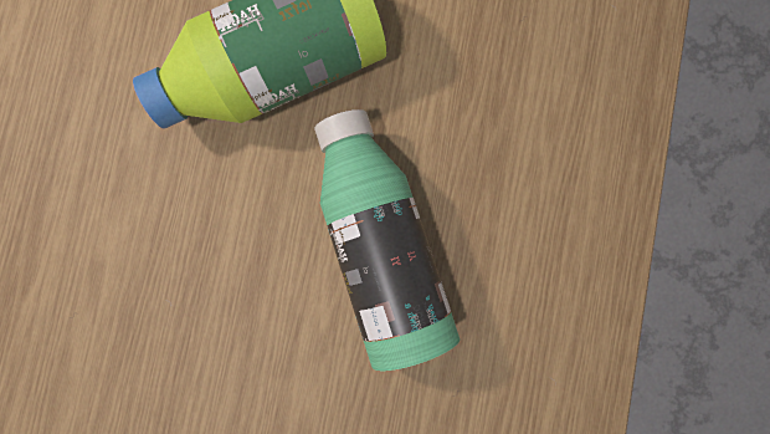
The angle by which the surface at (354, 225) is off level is 24°.
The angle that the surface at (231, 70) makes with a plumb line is 61°.
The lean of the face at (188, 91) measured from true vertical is 45°.
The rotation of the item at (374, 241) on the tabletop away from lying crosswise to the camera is 72°.
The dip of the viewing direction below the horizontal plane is 86°.
